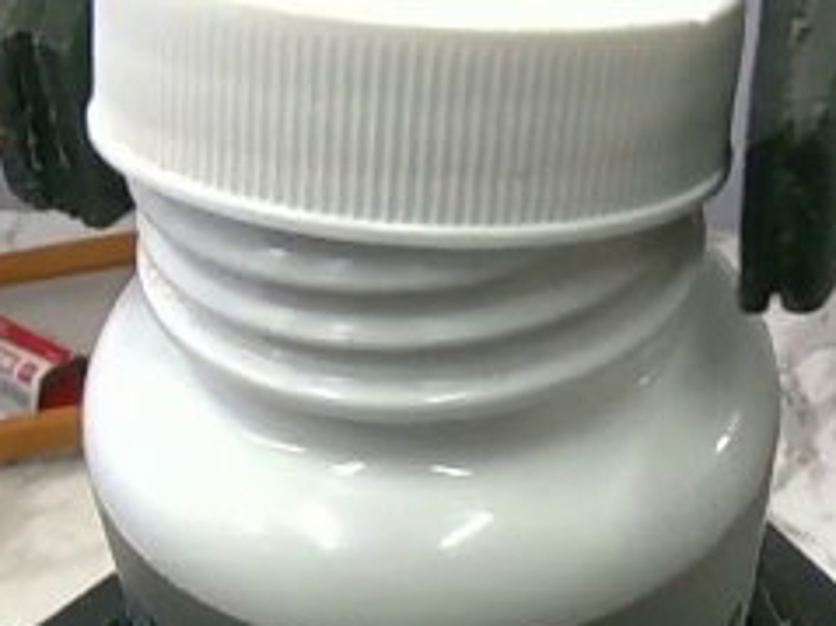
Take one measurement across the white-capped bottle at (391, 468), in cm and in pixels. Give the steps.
Actual span ~ 4.5 cm
Opposite edges: (88, 465), (767, 473)
Apparent span = sqrt((767 - 88)**2 + (473 - 465)**2) = 679 px
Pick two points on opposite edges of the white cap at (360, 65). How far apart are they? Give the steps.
Actual span ~ 3.5 cm
Opposite edges: (95, 54), (734, 81)
Apparent span = sqrt((734 - 95)**2 + (81 - 54)**2) = 640 px
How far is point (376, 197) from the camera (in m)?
0.070
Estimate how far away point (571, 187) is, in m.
0.072
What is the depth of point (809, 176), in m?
0.074
